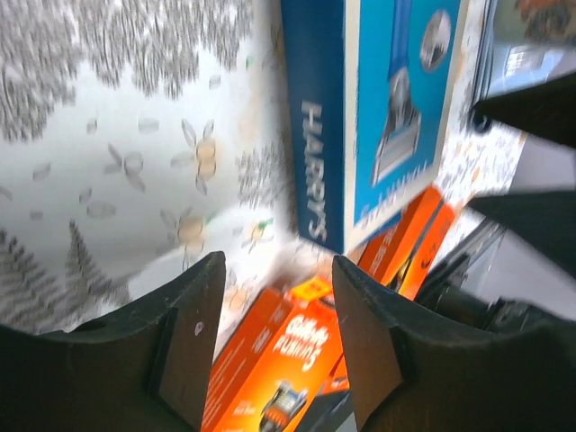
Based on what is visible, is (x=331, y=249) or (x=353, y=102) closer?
(x=353, y=102)

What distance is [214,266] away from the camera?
0.13 metres

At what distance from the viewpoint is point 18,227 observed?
0.368 feet

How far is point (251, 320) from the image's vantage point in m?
0.21

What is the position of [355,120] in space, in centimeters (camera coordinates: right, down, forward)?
(3.3, -4.4, 15.6)

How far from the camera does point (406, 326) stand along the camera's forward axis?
2.94 inches

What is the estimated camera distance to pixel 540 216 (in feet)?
0.57

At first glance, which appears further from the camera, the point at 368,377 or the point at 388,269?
the point at 388,269

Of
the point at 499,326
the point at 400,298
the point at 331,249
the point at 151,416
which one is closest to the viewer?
the point at 151,416

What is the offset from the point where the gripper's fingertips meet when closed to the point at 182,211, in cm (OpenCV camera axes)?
(-4.2, -2.2, 0.5)

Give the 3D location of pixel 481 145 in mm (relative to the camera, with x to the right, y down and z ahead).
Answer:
(234, -86, 407)

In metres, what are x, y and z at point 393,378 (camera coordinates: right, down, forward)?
(0.022, 0.031, 0.069)

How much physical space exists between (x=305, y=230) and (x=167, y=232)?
0.08 meters

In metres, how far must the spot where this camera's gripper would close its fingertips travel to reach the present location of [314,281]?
0.06

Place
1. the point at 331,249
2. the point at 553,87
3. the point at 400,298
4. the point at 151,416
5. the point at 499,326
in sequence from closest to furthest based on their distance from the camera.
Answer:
the point at 151,416, the point at 400,298, the point at 331,249, the point at 553,87, the point at 499,326

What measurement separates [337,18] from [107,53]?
8.1 centimetres

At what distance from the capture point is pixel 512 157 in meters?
0.53

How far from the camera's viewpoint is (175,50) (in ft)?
0.41

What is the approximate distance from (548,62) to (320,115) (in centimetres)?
44.7

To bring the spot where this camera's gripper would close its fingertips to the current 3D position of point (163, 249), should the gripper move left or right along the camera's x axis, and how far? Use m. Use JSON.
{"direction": "left", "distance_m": 0.050}

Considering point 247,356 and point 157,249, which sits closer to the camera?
point 157,249

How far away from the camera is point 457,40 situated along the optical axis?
19.7 cm

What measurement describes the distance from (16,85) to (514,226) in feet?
0.72

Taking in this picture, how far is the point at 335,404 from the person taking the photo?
0.38 m

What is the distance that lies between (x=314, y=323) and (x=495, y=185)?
43.3cm

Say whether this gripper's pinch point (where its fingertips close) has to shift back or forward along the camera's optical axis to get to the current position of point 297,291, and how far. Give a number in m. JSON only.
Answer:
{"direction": "forward", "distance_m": 0.059}

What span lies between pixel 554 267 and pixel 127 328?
0.21 m
